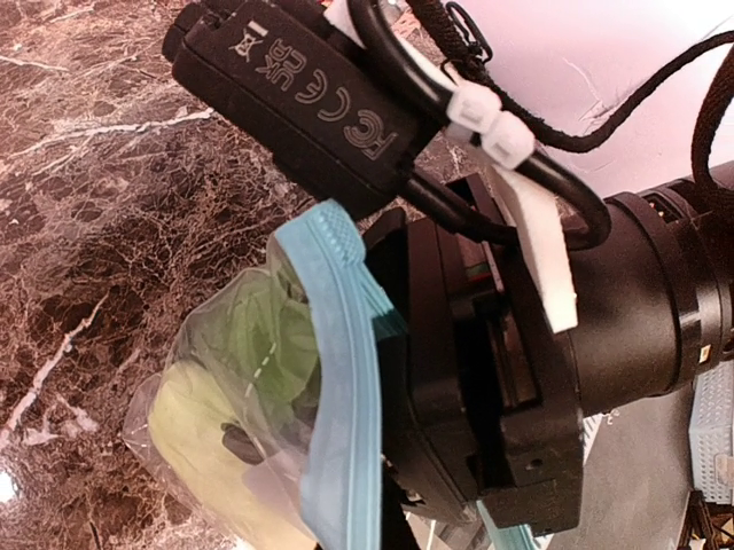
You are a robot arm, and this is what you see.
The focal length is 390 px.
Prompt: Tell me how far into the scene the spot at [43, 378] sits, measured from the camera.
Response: 15 centimetres

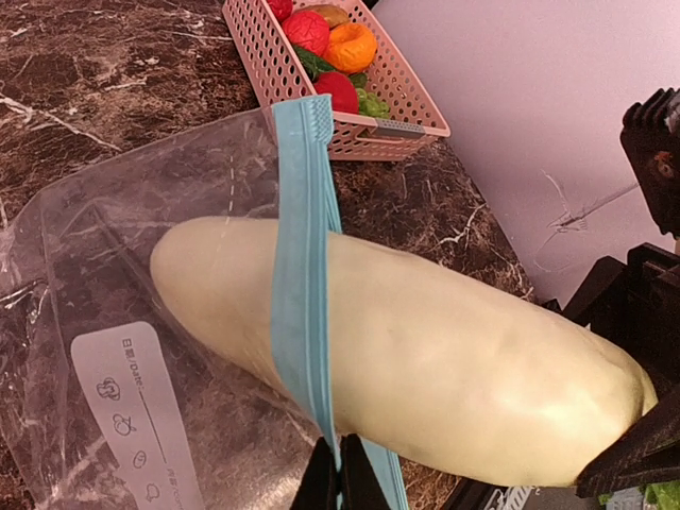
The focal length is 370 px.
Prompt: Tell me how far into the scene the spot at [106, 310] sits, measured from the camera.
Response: 21 centimetres

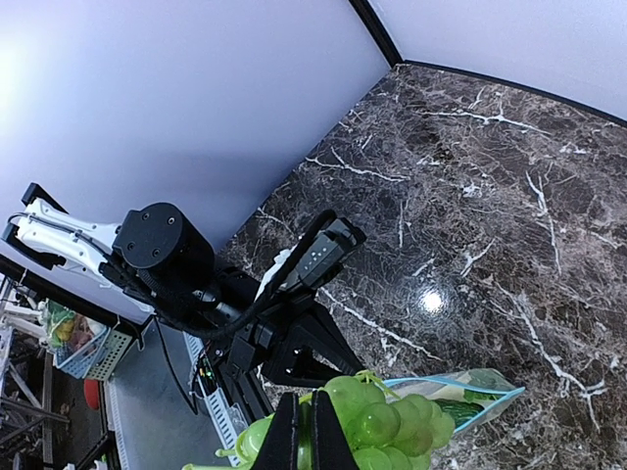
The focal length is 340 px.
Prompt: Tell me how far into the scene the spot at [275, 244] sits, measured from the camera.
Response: 68 centimetres

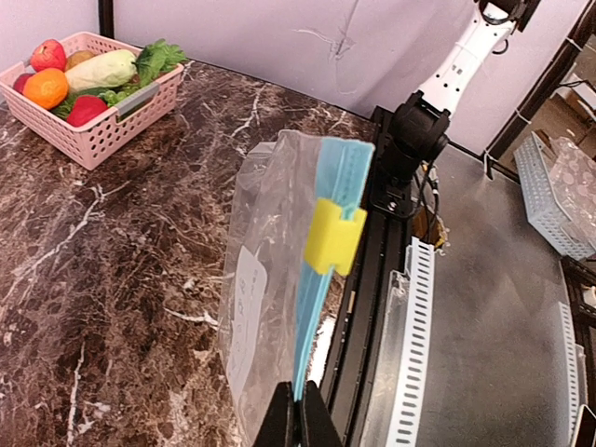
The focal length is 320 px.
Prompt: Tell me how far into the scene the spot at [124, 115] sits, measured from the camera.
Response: 38 centimetres

